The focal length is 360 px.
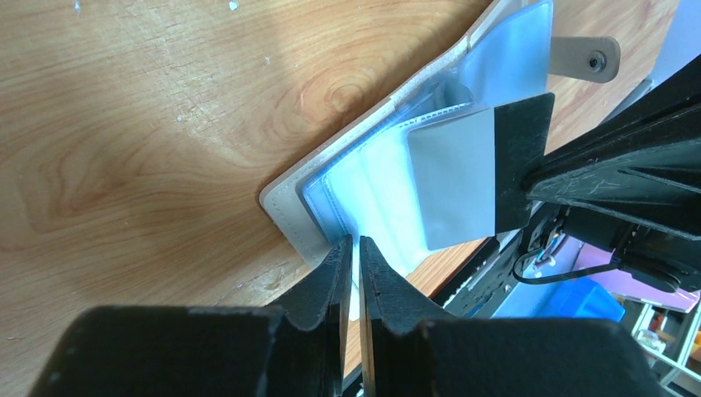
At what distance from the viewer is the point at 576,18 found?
24.0 centimetres

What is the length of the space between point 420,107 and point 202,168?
8.6 cm

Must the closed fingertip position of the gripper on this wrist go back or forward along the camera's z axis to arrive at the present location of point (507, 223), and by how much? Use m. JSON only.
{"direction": "forward", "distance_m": 0.021}

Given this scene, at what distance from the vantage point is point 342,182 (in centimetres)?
13.1

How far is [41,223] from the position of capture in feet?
0.257

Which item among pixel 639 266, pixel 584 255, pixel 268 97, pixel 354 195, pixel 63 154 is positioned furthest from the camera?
pixel 584 255

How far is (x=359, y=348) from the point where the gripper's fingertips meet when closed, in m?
0.094

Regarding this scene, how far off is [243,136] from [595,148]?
0.440 feet

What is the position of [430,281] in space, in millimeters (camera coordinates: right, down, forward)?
(50, 55, 245)

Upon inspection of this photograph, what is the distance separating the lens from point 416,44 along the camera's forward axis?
0.140 m

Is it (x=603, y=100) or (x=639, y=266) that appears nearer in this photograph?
(x=639, y=266)

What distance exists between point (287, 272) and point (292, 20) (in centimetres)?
8.9

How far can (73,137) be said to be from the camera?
0.076 meters

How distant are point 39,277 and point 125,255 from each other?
1.7cm

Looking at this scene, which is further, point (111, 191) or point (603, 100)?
point (603, 100)

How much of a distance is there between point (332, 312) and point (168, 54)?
0.070 meters

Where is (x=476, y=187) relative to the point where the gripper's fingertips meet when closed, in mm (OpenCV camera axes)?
(54, -24, 6)

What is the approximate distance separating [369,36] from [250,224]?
0.075 metres

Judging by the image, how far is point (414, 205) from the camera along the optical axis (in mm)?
166

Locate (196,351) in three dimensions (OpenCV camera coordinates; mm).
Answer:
(-14, 13, 32)

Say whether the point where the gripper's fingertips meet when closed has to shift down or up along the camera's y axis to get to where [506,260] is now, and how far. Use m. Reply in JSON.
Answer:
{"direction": "down", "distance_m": 0.041}

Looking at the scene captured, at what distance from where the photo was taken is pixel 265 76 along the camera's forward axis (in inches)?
3.99

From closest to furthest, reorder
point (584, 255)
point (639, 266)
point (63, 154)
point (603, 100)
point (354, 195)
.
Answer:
point (63, 154) → point (354, 195) → point (639, 266) → point (603, 100) → point (584, 255)

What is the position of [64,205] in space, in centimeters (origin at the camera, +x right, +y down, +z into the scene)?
(-6.6, 0.1, 8.0)

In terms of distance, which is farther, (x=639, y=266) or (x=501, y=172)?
(x=639, y=266)

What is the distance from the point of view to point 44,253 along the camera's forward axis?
0.265 feet

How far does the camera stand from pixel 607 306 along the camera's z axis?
2.235ft
